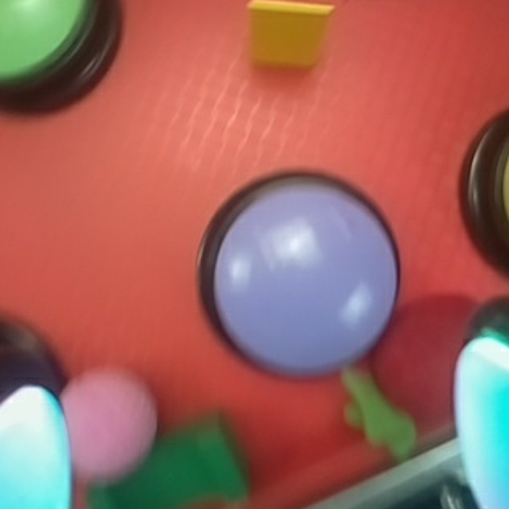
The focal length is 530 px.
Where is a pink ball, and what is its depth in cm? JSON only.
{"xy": [108, 405], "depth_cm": 19.9}
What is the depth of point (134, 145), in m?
0.239
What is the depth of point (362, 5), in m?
0.249
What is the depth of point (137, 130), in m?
0.240
